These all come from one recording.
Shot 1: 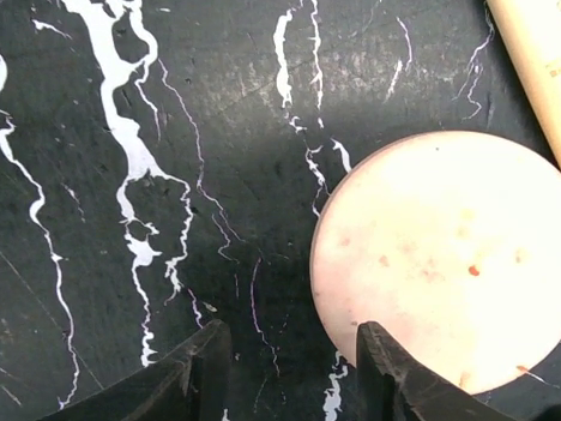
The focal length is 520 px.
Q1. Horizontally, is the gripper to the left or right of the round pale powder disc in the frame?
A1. left

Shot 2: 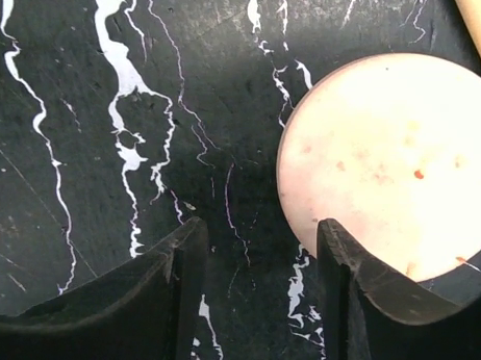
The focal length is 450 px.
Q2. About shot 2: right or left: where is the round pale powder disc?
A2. right

